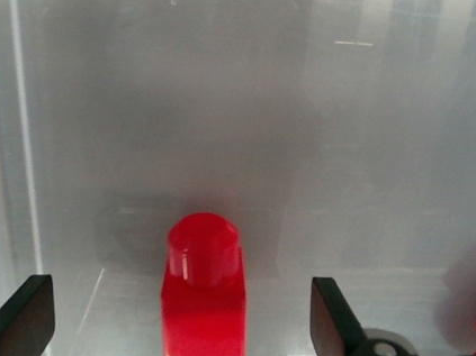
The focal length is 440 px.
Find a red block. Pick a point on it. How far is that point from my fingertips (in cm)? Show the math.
Where the fingertips would meet: pixel (182, 303), depth: about 16.4 cm
Red block: pixel (203, 297), depth: about 15.6 cm
Ahead = object depth - fingertip depth = 15.6 - 16.4 = -0.8 cm
Right of the fingertips: about 0.8 cm
Down from the fingertips: about -0.5 cm
Total distance = sqrt(ahead^2 + right^2 + down^2) = sqrt((-0.8)^2 + 0.8^2 + (-0.5)^2) = 1.2 cm
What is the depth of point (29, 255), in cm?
19.3
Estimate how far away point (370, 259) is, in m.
0.190
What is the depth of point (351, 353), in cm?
10.8
